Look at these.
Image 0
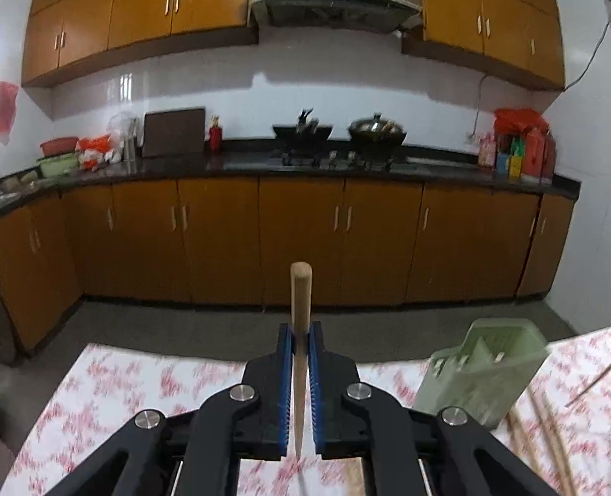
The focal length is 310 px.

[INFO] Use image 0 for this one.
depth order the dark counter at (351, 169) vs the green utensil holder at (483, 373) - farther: dark counter
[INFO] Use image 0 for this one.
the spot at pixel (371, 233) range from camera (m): 1.40
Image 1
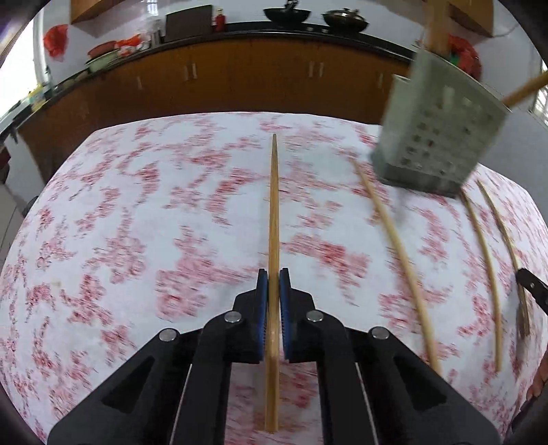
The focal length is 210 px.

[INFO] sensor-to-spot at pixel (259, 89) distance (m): 1.09
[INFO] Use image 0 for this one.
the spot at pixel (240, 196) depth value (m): 1.31
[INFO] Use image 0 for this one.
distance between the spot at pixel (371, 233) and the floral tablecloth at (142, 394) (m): 1.22
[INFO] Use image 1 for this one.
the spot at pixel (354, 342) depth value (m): 0.06
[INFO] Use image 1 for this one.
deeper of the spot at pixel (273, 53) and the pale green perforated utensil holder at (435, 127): spot at pixel (273, 53)
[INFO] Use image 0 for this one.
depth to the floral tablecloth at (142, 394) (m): 0.33
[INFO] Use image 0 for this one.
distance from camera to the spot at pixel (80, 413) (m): 0.28
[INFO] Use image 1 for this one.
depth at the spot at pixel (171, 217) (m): 0.16
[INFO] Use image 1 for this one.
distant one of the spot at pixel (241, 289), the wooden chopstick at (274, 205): wooden chopstick at (274, 205)
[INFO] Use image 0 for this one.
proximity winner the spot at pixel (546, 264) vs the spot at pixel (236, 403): spot at pixel (236, 403)
